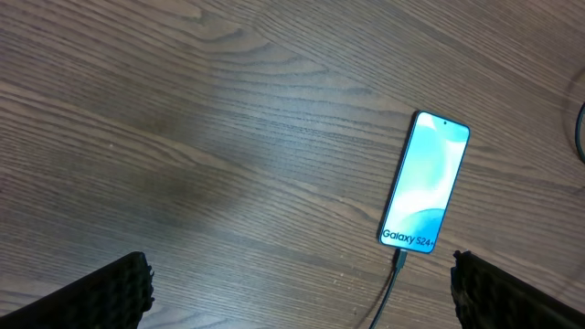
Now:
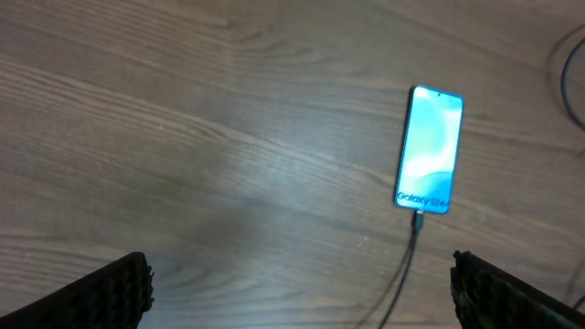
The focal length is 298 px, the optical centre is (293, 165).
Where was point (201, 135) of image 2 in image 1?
[162, 157]
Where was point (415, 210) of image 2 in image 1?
[399, 248]
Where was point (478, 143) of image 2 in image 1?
[476, 177]
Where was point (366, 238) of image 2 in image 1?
[342, 274]
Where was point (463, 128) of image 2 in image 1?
[464, 160]
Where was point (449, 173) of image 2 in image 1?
[441, 210]
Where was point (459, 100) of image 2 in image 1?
[465, 129]
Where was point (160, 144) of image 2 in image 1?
[110, 166]
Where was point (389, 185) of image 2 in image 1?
[375, 221]
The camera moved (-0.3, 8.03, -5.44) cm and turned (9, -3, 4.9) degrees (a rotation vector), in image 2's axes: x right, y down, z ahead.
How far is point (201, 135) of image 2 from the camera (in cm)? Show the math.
Same point in image 1: (162, 157)
Lens distortion: small
With the camera's turn undone = (162, 157) rotated by (-9, 3, -4.9) degrees = (181, 214)
Parallax in y = 214 − 135 = 79 px
Pixels from centre = 214 − 165 = 49 px
Depth = (focal length × move down − pixels from centre × move ahead) ÷ parallax = (298 × 8.03 − 49 × (-5.44)) ÷ 79 = (2392.94 − (-266.56)) ÷ 79 = 2659.5 ÷ 79 = 33.7 cm
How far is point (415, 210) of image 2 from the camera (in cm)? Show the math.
Same point in image 1: (399, 248)
Lens distortion: small
With the camera's turn undone = (399, 248) rotated by (-9, 3, -4.9) degrees = (433, 293)
Parallax in y = 293 − 210 = 83 px
Pixels from centre = 293 − 165 = 128 px
Depth = (focal length × move down − pixels from centre × move ahead) ÷ parallax = (298 × 8.03 − 128 × (-5.44)) ÷ 83 = (2392.94 − (-696.32)) ÷ 83 = 3089.26 ÷ 83 = 37.2 cm
